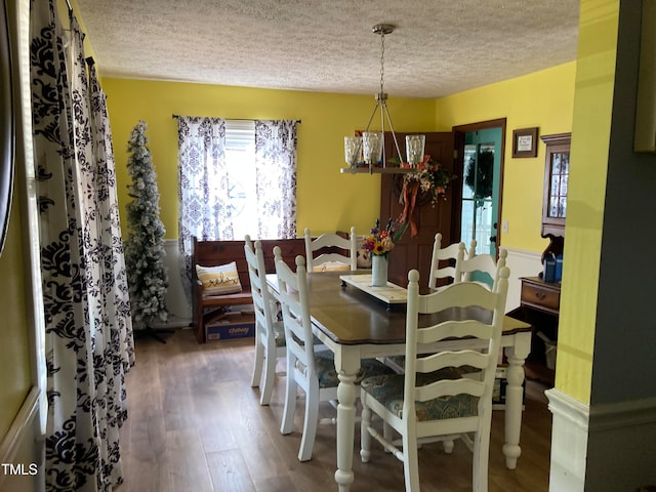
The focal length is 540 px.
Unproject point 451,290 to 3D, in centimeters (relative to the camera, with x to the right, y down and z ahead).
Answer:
(51, 18, 223)

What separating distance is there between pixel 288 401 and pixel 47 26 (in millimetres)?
2261

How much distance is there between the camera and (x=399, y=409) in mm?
2414

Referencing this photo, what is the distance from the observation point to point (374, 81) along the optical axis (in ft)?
16.9

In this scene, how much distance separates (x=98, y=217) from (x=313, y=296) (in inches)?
50.7

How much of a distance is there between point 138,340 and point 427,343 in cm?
347

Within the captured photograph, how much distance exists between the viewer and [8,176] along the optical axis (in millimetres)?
1308

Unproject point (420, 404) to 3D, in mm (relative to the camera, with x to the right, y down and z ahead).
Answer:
(414, 707, 2410)

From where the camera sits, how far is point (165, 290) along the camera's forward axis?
200 inches

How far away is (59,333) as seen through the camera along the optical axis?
175 cm

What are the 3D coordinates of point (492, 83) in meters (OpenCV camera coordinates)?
(1.60, -1.58, 5.25)

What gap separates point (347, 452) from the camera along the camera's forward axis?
253 cm

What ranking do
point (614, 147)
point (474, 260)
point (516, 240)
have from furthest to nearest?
1. point (516, 240)
2. point (474, 260)
3. point (614, 147)

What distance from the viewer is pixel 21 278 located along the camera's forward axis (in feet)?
5.28

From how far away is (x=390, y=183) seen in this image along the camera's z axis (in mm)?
5922

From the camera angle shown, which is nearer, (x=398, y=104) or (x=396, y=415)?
(x=396, y=415)

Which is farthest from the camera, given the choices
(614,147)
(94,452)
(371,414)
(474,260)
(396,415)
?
(474,260)

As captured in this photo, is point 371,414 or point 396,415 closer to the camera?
point 396,415

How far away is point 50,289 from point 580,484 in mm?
1633

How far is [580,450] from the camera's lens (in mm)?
1404

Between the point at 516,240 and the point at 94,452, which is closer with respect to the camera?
the point at 94,452

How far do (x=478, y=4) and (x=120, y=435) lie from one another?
3.15 m

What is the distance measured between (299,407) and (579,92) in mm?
2784
